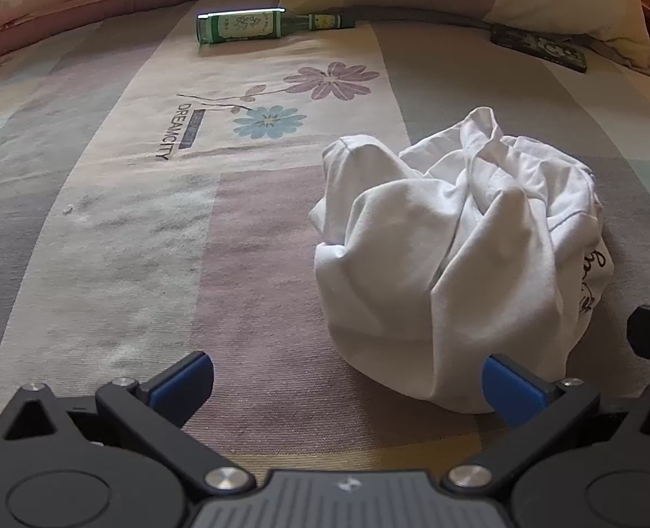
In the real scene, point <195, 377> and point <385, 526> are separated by 3.7 inches, point to point.
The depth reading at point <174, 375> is 4.5 inches.
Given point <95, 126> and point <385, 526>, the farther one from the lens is point <95, 126>.
